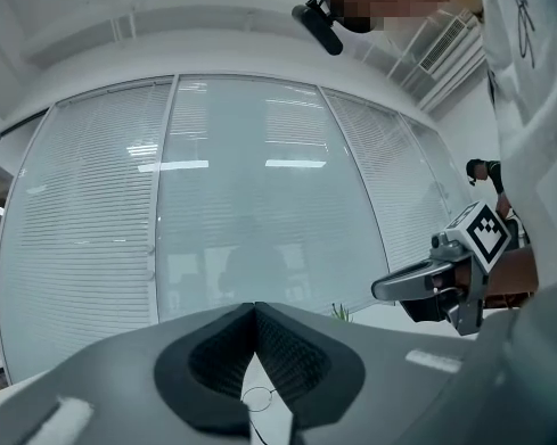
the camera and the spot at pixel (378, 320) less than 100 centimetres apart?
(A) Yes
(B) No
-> A
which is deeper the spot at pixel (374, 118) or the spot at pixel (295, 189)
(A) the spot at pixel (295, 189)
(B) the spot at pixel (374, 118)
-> B
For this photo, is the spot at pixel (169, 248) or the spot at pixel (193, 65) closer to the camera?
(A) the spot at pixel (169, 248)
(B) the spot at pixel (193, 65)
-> A
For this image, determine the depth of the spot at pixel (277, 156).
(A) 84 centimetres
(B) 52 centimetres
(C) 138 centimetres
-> A
